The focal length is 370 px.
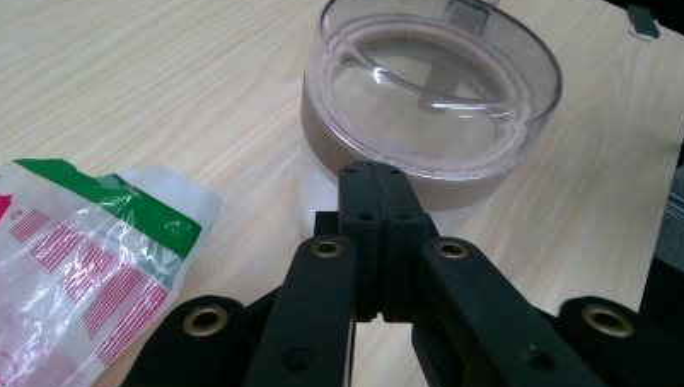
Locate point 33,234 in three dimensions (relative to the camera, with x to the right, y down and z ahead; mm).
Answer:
(-100, 13, 119)

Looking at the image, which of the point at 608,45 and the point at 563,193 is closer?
the point at 563,193

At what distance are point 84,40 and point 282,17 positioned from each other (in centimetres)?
13.8

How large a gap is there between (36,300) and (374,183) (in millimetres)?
108

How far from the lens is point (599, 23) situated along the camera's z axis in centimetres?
34.0

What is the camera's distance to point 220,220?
7.53 inches

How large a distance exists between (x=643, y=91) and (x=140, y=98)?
37.2cm

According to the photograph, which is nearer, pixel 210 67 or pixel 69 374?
pixel 69 374

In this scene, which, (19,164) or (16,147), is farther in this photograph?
(16,147)

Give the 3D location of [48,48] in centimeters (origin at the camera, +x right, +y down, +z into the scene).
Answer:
(-19.4, -9.6, 24.3)

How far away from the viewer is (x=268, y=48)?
0.267 meters

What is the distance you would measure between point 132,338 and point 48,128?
0.165m

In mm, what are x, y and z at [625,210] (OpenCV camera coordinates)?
(174, 10, 226)

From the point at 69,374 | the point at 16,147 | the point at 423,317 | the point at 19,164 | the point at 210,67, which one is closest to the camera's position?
the point at 423,317

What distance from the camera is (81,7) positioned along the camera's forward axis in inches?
10.56

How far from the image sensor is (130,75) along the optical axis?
0.238 meters

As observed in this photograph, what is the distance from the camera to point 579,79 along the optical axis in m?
0.291

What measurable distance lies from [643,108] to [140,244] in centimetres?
34.8

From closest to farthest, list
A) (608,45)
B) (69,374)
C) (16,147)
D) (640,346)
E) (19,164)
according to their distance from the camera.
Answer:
(640,346)
(69,374)
(19,164)
(16,147)
(608,45)

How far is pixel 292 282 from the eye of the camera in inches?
2.59

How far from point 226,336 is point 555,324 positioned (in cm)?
5.3

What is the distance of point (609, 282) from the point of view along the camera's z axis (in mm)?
198

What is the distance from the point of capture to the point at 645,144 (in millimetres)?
260
